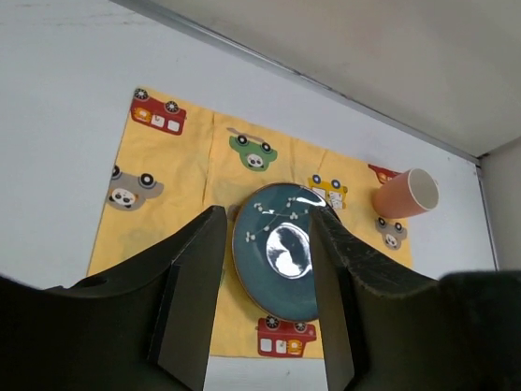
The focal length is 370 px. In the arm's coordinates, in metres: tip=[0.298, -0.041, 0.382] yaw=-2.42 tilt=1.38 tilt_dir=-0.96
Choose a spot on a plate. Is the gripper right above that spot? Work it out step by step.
Plate: at (286, 251)
Where the gripper would land: (122, 305)
Error right in the image ≈ 0.227 m
Error up in the image ≈ 0.092 m
Image right, in the arm's axes = (cos(yaw), sin(yaw)) = (cos(-2.42), sin(-2.42)) = (-0.751, -0.661)
Image up, in the arm's axes = (-sin(yaw), cos(yaw)) = (0.661, -0.751)
Move = error right * image right + error up * image up = 0.227 * (-0.751, -0.661) + 0.092 * (0.661, -0.751) = (-0.110, -0.219) m
Goal = tip + move = (0.298, -0.041) + (-0.110, -0.219) = (0.188, -0.260) m
Distance to move = sqrt((-0.110)^2 + (-0.219)^2) = 0.245 m
Lined up (within 0.02 m)? 0.245 >= 0.02, so no
